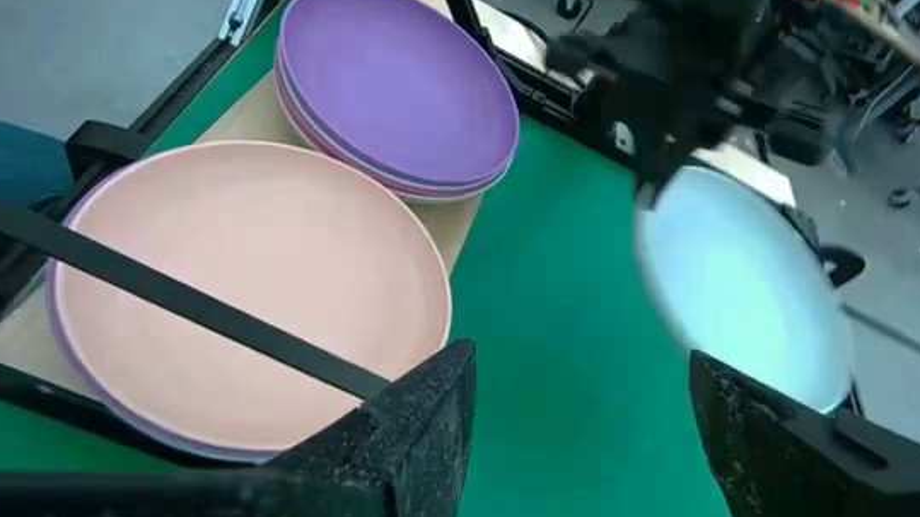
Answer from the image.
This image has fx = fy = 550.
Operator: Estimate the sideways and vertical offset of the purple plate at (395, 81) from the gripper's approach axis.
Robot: left 11.2 cm; up 4.0 cm
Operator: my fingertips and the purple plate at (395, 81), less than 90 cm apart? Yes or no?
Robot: yes
